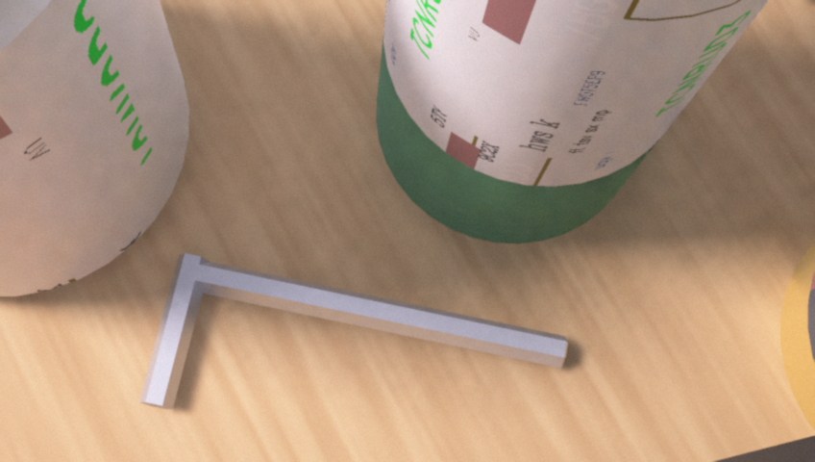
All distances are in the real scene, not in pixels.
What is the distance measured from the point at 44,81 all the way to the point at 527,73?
69mm

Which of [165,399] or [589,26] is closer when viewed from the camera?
[589,26]

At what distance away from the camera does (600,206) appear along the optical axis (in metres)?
0.241

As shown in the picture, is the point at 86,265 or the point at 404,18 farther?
the point at 86,265

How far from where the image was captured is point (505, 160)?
0.199 m

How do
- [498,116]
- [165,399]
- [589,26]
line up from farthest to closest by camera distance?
[165,399] > [498,116] > [589,26]

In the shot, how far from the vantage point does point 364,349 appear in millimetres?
239

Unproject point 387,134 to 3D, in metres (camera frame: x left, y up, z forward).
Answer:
(0.004, 0.020, 0.237)

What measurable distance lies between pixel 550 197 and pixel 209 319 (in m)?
0.077

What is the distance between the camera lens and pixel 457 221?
0.241 meters

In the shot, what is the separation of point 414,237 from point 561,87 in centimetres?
8.6

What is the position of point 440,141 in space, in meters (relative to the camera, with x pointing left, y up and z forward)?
(-0.006, 0.016, 0.207)

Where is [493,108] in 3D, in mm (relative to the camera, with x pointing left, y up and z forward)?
(-14, 20, 181)

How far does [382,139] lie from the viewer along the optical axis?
0.245 metres

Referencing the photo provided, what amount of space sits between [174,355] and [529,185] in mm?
80

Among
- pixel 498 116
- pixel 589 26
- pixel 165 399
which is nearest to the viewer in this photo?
pixel 589 26

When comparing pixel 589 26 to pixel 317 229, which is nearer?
pixel 589 26

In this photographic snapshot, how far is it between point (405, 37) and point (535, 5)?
0.150 ft

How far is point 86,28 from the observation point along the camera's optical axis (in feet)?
0.527

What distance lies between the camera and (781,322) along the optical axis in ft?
0.805

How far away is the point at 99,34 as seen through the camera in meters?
0.166

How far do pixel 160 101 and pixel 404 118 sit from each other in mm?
46

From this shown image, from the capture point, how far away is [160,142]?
218mm
